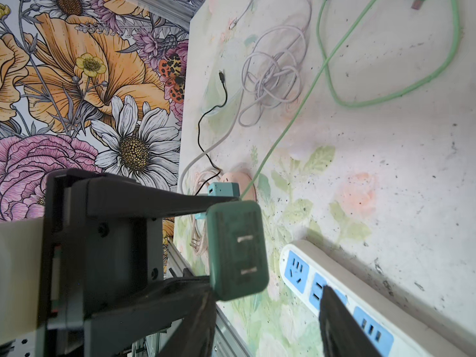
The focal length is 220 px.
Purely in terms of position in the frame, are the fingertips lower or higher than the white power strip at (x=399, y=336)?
higher
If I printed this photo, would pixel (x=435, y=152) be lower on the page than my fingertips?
no
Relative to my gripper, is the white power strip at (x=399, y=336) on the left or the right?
right
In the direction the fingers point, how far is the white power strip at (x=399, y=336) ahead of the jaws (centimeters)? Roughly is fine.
4 cm
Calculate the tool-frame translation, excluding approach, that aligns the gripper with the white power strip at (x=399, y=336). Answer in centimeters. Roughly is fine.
right: 10 cm; down: 9 cm
